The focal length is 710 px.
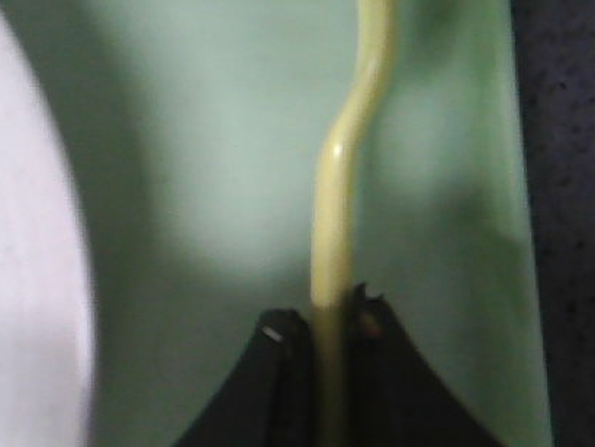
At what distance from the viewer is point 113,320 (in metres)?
0.149

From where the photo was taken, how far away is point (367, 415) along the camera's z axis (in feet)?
0.304

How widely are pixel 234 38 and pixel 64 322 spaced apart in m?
0.064

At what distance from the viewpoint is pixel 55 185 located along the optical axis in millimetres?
123

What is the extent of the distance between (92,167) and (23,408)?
0.047 metres

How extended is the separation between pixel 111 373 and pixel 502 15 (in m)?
0.106

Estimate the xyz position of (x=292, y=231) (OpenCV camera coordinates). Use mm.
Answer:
(-1, 2, 144)

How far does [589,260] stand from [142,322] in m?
0.091

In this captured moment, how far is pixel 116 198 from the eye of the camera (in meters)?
0.147

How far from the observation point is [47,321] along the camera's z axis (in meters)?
0.133

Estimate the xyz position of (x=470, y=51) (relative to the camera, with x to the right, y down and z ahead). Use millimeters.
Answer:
(34, -34, 138)

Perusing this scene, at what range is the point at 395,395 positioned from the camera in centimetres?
8.6

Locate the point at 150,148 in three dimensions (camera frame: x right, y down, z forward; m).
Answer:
(-0.030, -0.015, 0.146)

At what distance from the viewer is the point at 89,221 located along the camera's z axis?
148 mm

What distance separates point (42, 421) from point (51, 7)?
8.1cm

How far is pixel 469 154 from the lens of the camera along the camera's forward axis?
14.0 centimetres

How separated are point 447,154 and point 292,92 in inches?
1.33

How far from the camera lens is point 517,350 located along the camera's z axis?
0.138m
